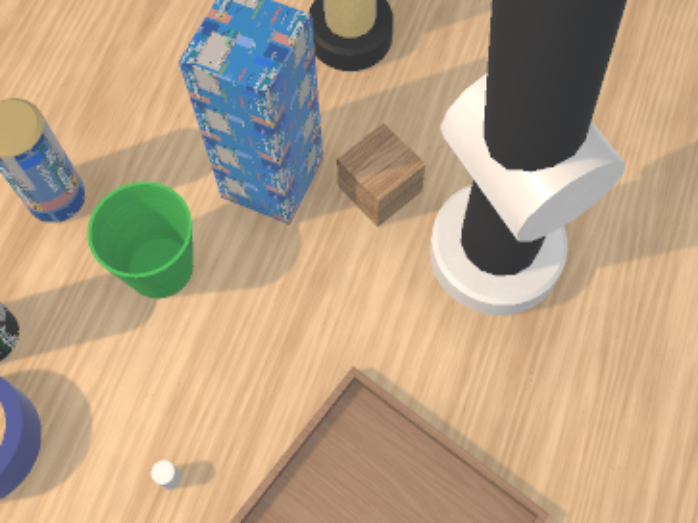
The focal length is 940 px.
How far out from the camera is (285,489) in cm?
75.8

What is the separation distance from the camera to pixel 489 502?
752 mm

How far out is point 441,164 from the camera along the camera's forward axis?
865 millimetres

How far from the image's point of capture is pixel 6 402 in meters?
0.74

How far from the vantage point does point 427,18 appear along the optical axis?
3.037 ft

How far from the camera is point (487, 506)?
751 millimetres

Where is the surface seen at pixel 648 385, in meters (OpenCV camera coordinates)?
(0.248, 0.102, 0.787)

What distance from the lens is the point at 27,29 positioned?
36.47 inches

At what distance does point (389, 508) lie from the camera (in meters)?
0.75

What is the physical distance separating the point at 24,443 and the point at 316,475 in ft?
0.75

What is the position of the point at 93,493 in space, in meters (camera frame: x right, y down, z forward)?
(-0.203, 0.183, 0.761)

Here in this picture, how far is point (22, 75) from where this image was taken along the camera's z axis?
2.974ft

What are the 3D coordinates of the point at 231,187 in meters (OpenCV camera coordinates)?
(-0.102, -0.065, 0.822)
